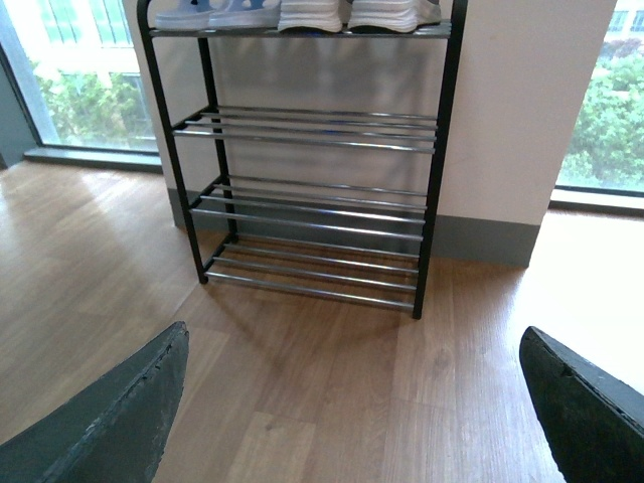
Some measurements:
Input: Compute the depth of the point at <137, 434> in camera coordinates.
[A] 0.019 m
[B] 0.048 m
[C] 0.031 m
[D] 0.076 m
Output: [D] 0.076 m
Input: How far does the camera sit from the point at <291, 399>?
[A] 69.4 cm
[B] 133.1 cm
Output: [A] 69.4 cm
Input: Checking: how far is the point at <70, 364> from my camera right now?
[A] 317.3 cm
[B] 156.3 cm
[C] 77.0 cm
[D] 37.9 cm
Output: [C] 77.0 cm
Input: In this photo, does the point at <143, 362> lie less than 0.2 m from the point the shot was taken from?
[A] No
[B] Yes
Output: [B] Yes
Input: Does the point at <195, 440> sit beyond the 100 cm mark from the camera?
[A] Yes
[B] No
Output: [B] No
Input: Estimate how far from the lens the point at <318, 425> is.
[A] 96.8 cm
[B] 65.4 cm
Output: [B] 65.4 cm
